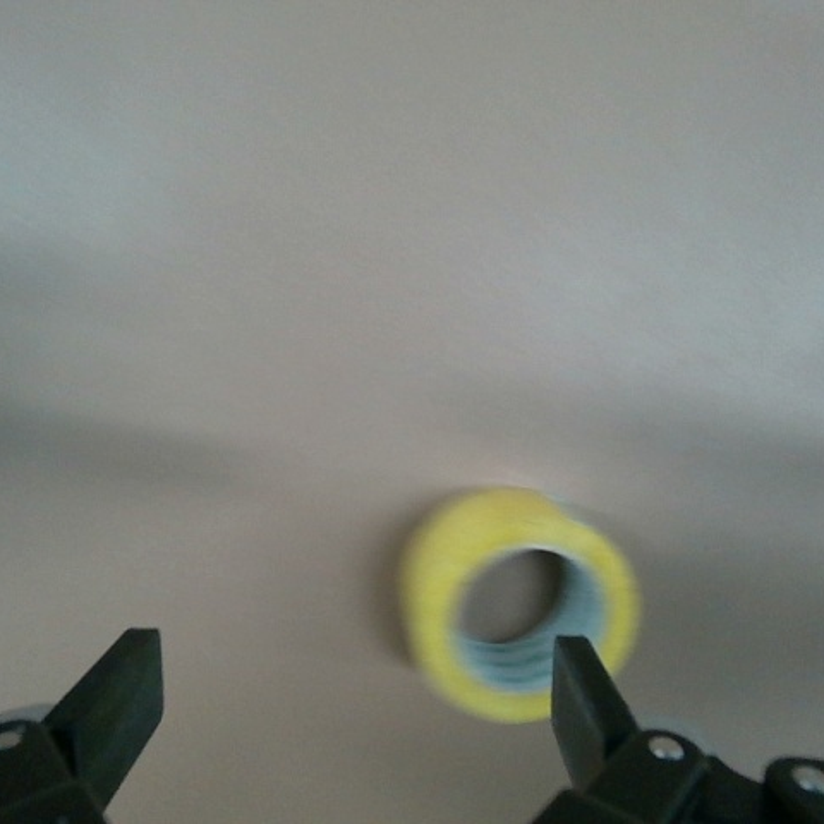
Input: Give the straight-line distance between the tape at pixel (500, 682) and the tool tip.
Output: About 20.5 cm from the tape at pixel (500, 682).
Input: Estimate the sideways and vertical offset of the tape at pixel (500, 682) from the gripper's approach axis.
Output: Move 6.2 cm right and 9.0 cm down.
